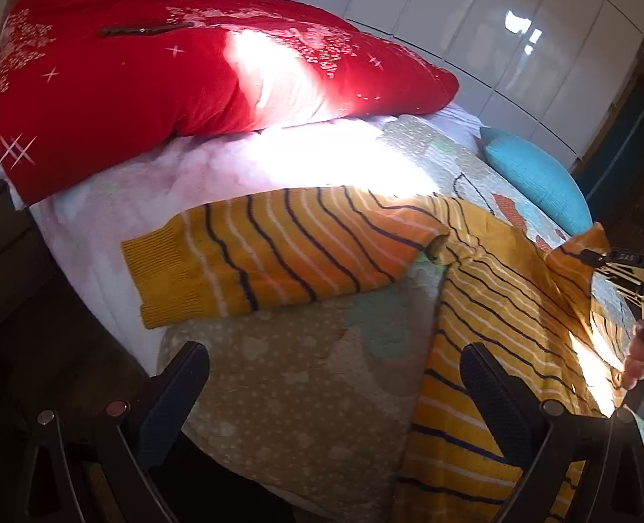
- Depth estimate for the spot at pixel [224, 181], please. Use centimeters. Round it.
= 30
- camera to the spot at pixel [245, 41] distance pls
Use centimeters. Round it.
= 29
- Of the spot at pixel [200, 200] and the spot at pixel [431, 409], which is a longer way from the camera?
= spot at pixel [200, 200]
